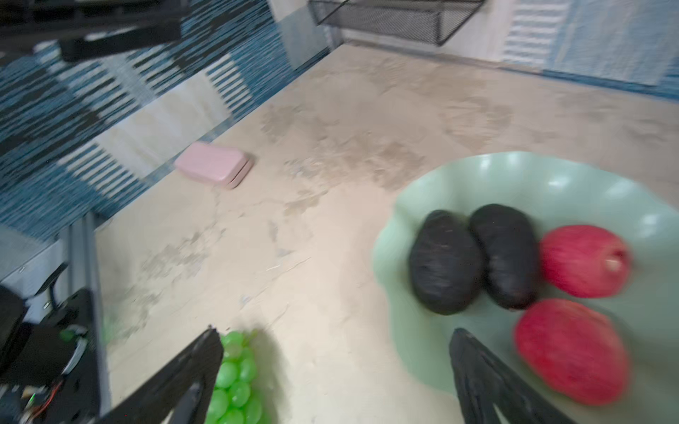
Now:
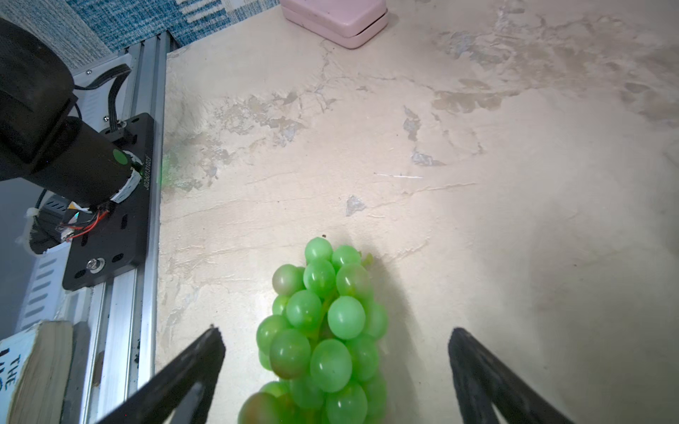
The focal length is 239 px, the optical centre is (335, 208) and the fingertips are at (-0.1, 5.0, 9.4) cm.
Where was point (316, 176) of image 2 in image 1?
[219, 289]
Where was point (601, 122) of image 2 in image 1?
[366, 197]
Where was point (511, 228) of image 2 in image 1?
[329, 278]
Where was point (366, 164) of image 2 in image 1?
[249, 268]
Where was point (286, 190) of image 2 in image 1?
[200, 307]
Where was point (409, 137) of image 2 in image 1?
[272, 240]
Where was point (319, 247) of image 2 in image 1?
[227, 337]
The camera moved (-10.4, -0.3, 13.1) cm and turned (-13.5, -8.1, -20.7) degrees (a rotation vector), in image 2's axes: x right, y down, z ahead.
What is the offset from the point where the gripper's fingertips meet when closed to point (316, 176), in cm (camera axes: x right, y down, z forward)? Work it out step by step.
Same point in image 1: (219, 289)
Lens distortion: small
Corrected for the turn = (219, 289) rotated by (13.5, 8.1, 20.7) degrees = (251, 192)
Disparity in x = 251 - 316 = -65 px
Pixels from centre = 251 - 335 = -84 px
Depth = (focal length * move right - pixels from centre * move ahead) / disparity = (239 * (-10.4) - (-84) * 13.1) / (-65) = (-2485.6 - (-1100.4)) / (-65) = -1385.2 / (-65) = 21.3 cm
Right of the camera ~ -1.7 cm
Down from the camera ~ -2.7 cm
From the fingertips = (right, down, depth) - fingertips = (-1.7, -2.7, 21.3) - (-0.1, 5.0, 9.4) = (-1.6, -7.7, 11.9) cm
Between the fingers? no
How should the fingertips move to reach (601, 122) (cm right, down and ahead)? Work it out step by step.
Same point in image 1: (366, 197)
Lens distortion: small
Corrected for the turn = (366, 197) rotated by (13.5, 8.1, 20.7) degrees = (415, 158)
Disparity in x = 415 - 601 = -186 px
Pixels from centre = 415 - 335 = 80 px
Depth = (focal length * move right - pixels from centre * move ahead) / disparity = (239 * (-10.4) - 80 * 13.1) / (-186) = (-2485.6 - 1048) / (-186) = -3533.6 / (-186) = 19.0 cm
Right of the camera ~ 21.2 cm
Down from the camera ~ -6.5 cm
From the fingertips = (right, down, depth) - fingertips = (21.2, -6.5, 19.0) - (-0.1, 5.0, 9.4) = (21.3, -11.5, 9.6) cm
Between the fingers? no
